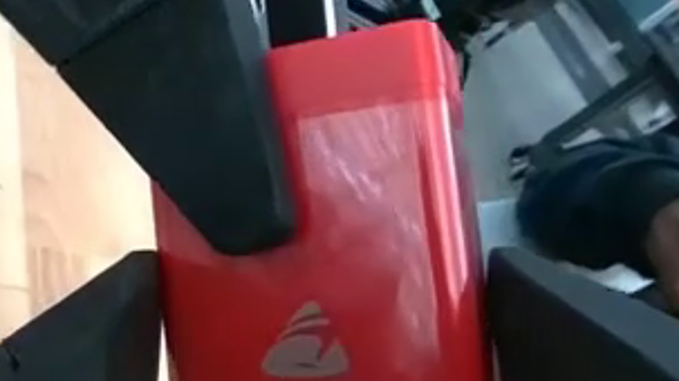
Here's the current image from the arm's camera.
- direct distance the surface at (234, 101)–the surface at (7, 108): 26.1 centimetres
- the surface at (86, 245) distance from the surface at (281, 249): 23.7 centimetres
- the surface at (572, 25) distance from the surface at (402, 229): 363.4 centimetres
